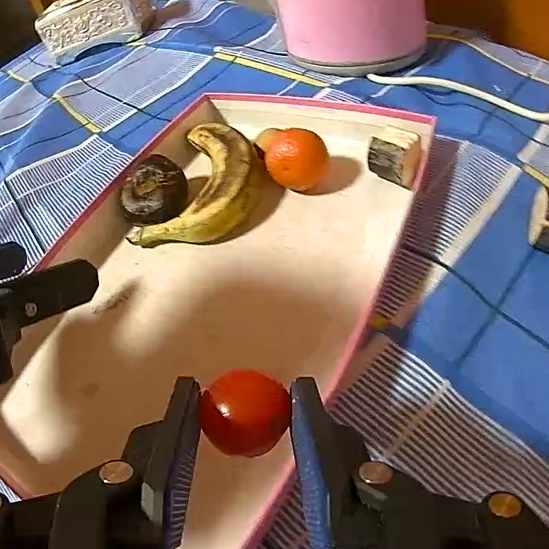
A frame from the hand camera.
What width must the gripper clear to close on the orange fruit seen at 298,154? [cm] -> 3.7 centimetres
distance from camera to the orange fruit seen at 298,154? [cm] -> 24.7 centimetres
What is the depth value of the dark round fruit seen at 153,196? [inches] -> 10.5 inches
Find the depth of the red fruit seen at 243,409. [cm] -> 11.0 centimetres
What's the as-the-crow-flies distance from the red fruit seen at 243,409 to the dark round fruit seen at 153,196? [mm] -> 188 millimetres
